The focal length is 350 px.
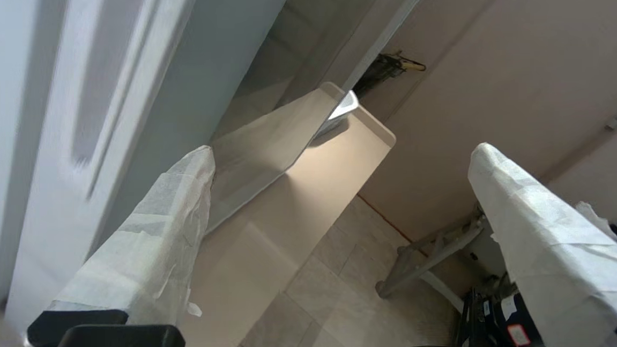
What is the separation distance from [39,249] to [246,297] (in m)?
0.216

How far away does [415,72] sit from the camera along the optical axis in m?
1.871

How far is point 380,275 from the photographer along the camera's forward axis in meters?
2.000

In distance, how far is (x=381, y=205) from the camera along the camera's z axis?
228.4cm

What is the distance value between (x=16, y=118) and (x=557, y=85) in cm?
205.4

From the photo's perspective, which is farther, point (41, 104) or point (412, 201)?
point (412, 201)

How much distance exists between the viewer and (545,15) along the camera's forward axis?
1.572 metres

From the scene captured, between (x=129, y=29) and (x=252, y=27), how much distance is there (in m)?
0.056

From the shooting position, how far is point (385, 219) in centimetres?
234.7

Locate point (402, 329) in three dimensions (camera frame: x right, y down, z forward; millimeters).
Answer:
(497, 819, 1835)

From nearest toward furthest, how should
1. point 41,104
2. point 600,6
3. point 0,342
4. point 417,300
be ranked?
point 41,104 → point 0,342 → point 600,6 → point 417,300

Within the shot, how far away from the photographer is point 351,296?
175.8 cm

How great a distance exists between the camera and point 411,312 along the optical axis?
196.5 centimetres

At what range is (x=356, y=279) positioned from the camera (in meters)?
1.860

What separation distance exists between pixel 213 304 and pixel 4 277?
172 millimetres

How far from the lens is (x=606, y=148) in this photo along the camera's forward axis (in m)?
1.684

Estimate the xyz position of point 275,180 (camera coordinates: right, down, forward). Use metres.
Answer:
(-0.050, 0.010, 0.538)

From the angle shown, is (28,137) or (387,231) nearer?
(28,137)

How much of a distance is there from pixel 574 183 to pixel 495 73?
2.358 feet

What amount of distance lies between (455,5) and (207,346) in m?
1.859

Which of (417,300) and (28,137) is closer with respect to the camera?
(28,137)

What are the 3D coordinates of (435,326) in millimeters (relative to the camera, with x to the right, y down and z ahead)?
(739, 890, 2022)

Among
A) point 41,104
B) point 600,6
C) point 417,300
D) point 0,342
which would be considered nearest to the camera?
point 41,104
